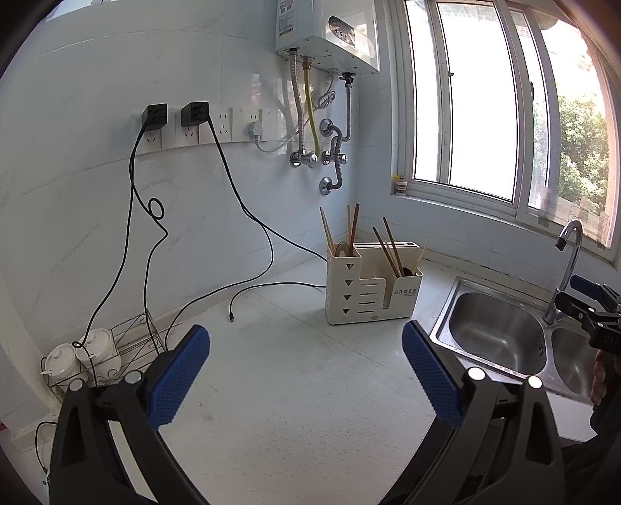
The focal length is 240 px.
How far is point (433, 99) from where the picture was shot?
681mm

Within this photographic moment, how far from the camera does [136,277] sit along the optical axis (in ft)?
1.393

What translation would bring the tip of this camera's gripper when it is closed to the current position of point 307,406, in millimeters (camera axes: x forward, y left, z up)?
(211, -1, -205)

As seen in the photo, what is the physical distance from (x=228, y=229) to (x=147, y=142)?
11.71 inches

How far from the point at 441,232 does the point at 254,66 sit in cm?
81.2

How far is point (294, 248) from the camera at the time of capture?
783mm

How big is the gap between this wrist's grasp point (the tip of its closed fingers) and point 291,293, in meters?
0.531

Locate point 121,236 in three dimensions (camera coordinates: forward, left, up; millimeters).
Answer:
(377, 379, 49)

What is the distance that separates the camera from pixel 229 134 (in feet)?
1.572

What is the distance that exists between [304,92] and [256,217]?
40.2 cm

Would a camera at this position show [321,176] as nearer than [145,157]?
No

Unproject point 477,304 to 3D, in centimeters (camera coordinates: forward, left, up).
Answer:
(63.2, -56.1, -14.4)

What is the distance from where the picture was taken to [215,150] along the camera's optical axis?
479mm

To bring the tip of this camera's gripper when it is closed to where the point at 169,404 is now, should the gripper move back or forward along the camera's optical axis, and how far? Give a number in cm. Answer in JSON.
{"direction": "back", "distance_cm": 6.5}

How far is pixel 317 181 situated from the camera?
767mm

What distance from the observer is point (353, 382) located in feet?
1.250

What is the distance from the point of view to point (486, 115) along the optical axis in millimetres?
586

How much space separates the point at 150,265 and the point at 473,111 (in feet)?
3.817

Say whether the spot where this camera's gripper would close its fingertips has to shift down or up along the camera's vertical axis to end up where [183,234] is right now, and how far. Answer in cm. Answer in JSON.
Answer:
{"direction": "up", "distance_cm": 9.4}

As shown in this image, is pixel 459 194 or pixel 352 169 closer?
pixel 459 194

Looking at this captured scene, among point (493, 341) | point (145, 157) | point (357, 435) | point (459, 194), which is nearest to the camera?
point (357, 435)

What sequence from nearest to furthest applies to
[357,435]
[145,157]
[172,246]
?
[357,435], [145,157], [172,246]

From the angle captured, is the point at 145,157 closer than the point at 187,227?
Yes

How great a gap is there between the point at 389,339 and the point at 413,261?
0.186 m

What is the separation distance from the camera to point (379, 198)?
35.87 inches

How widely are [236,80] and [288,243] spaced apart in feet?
1.664

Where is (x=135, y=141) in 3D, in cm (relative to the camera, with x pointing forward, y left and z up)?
(33.3, 33.7, 23.4)
